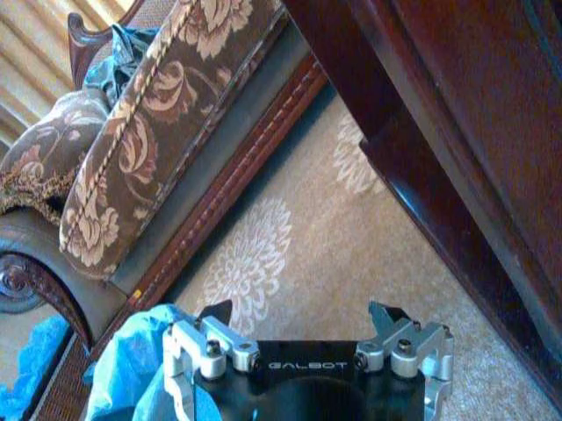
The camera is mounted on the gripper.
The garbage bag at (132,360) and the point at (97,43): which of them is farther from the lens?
The point at (97,43)
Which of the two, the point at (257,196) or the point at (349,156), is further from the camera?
The point at (257,196)
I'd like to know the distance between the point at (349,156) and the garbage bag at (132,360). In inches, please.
About 22.4in
